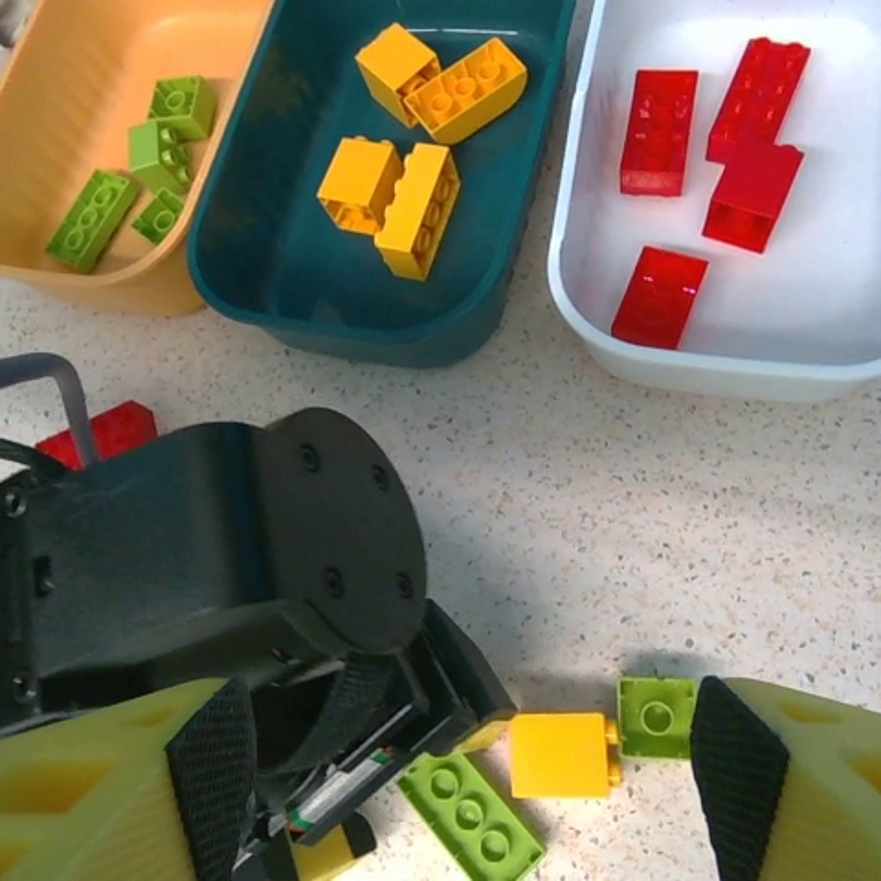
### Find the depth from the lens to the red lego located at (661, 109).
0.364 meters

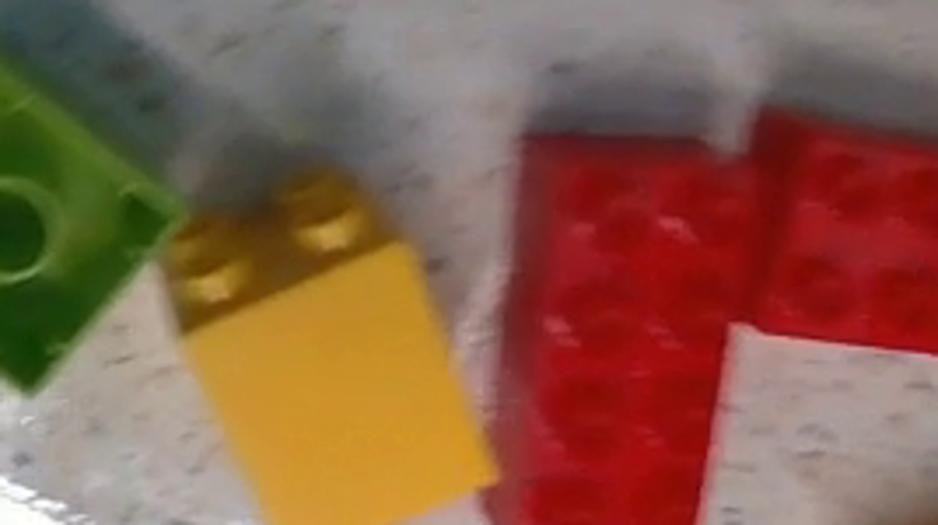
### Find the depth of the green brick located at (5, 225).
0.167 meters

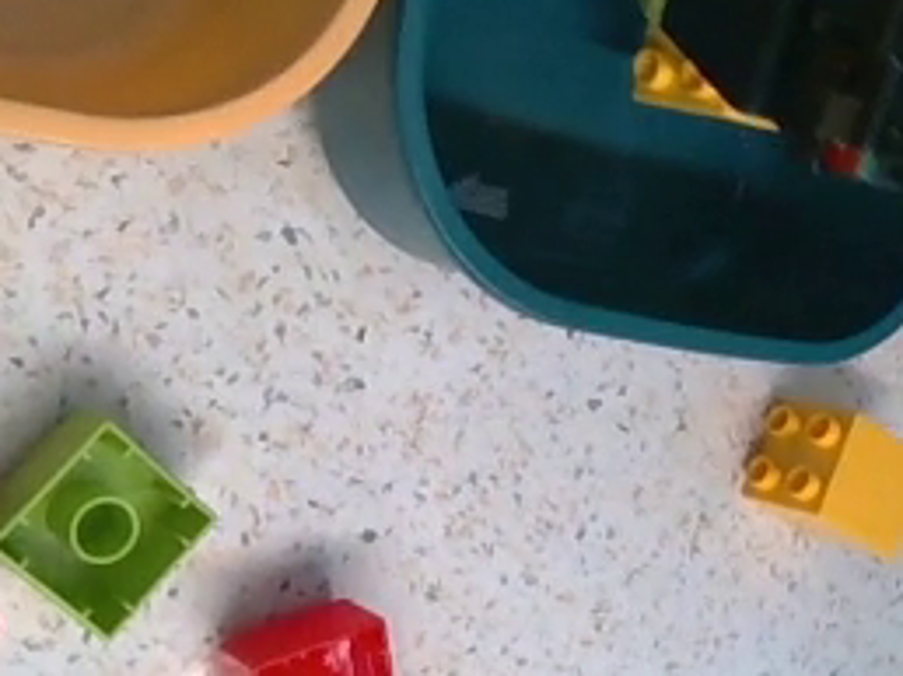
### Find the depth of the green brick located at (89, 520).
0.265 meters

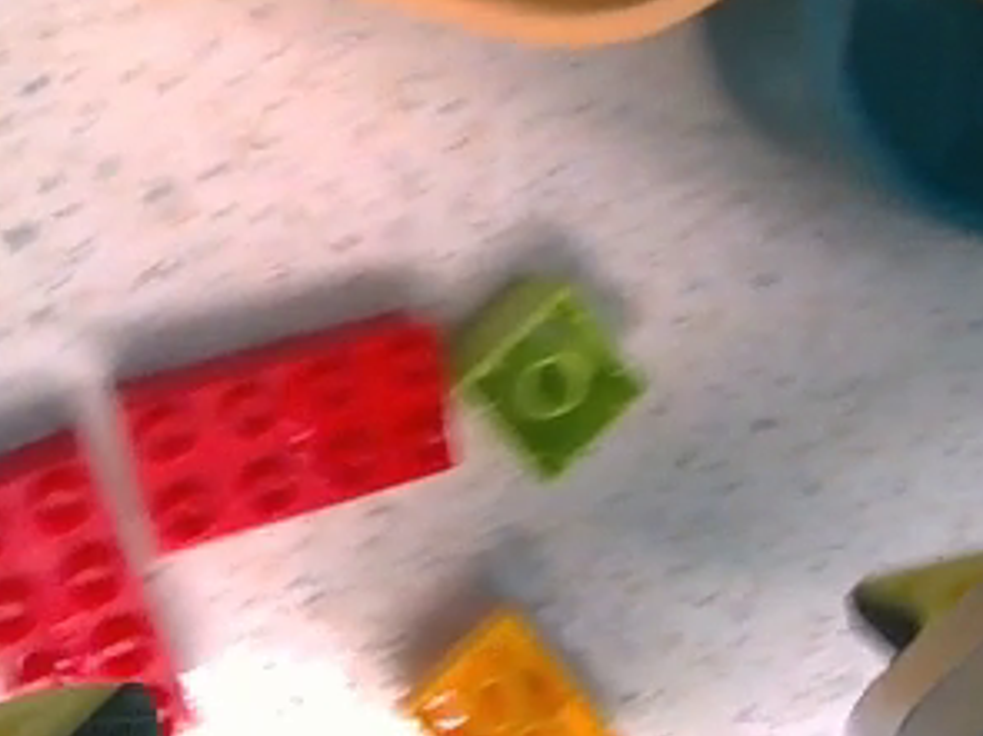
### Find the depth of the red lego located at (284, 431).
0.253 meters

